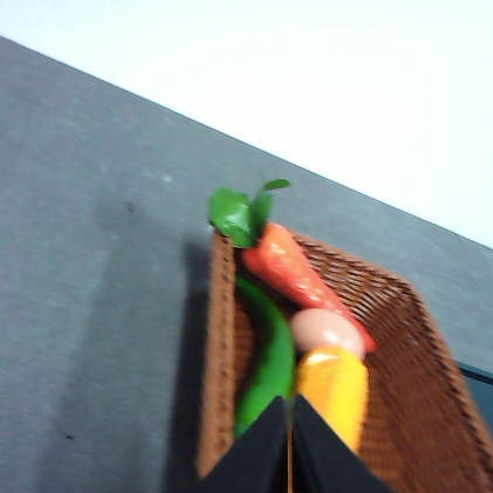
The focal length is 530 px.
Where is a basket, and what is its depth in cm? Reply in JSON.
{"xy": [428, 444], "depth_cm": 36.8}
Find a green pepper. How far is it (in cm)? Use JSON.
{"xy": [272, 381], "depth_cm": 32.3}
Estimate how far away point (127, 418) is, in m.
0.305
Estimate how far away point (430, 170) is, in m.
0.844
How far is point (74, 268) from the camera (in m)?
0.380
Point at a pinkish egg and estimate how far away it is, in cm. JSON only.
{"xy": [316, 328], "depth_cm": 38.5}
